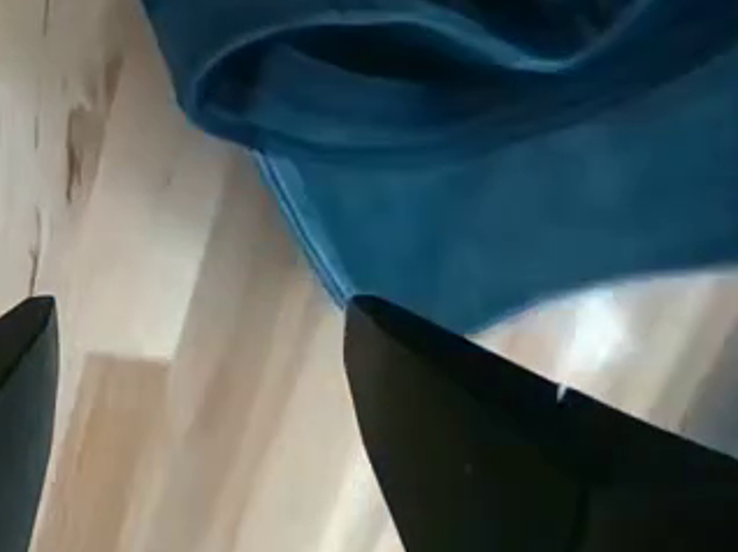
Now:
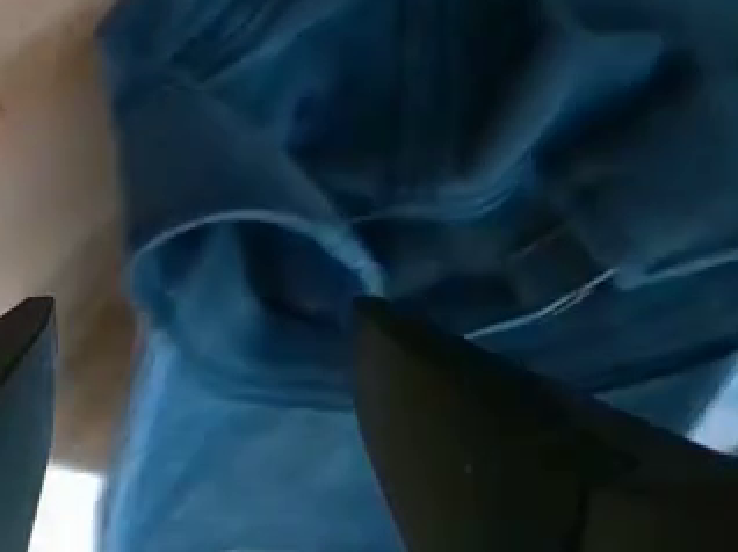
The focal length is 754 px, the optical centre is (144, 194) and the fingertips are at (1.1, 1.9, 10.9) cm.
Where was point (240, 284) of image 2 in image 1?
[340, 77]
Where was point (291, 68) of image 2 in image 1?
out of view
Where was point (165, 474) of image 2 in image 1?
[385, 252]
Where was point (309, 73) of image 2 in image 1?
out of view
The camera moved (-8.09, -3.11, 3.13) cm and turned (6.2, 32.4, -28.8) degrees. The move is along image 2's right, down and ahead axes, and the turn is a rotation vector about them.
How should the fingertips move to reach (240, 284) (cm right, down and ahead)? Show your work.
Match in image 1: (340, 77)
Lens distortion: small
Without the rotation = (340, 77) rotated by (-6.2, -32.4, 28.8) degrees = (-68, 159)
Parallax in x = -68 - 240 = -308 px
Pixels from centre = -68 - 144 = -212 px
Depth = (focal length · move right - pixels from centre · move ahead) / parallax = (754 · (-8.09) - (-212) · 3.13) / (-308) = (-6099.86 - (-663.56)) / (-308) = -5436.3 / (-308) = 17.7 cm
Right of the camera = (x - centre x) · depth / focal length = (240 - 144) · 17.7 / 754 = 2.3 cm
Down from the camera = (y - centre y) · depth / focal length = (284 - 194) · 17.7 / 754 = 2.1 cm
Offset = (right, down, depth) - fingertips = (2.3, 2.1, 17.7) - (1.1, 1.9, 10.9) = (1.2, 0.2, 6.8) cm
Would closing now pinch that exact spot? no
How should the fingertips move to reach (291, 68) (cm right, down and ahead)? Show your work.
Match in image 1: out of view, so can't triangulate
Estimated depth ≈ 19.0 cm
Right of the camera = (x - centre x) · depth / focal length = (291 - 144) · 19.0 / 754 = 3.7 cm
Down from the camera = (y - centre y) · depth / focal length = (68 - 194) · 19.0 / 754 = -3.2 cm
Offset = (right, down, depth) - fingertips = (3.7, -3.2, 19.0) - (1.1, 1.9, 10.9) = (2.6, -5.1, 8.1) cm
Would closing now pinch that exact spot? no
